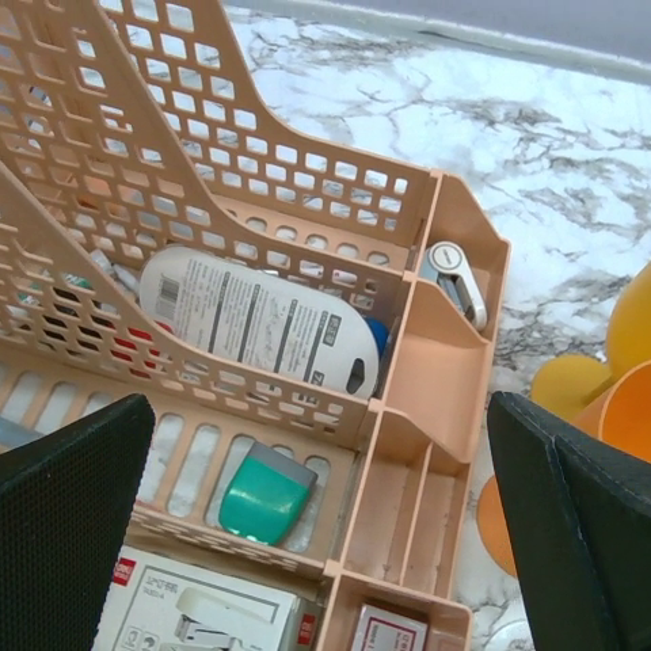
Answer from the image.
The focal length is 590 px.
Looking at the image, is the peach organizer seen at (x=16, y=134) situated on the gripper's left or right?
Left.
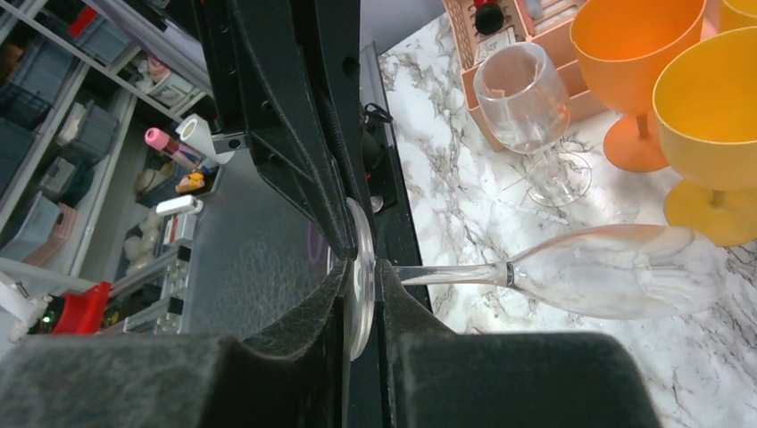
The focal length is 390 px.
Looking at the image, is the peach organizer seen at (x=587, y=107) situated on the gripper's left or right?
Right.
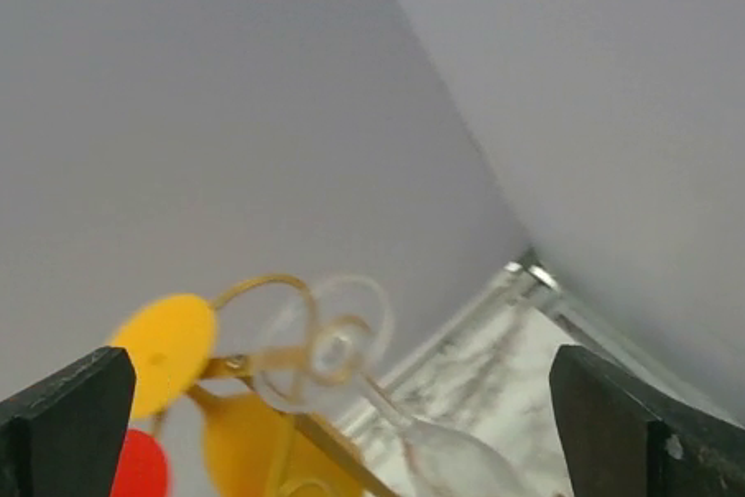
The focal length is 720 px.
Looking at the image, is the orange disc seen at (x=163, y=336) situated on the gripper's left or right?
Left.
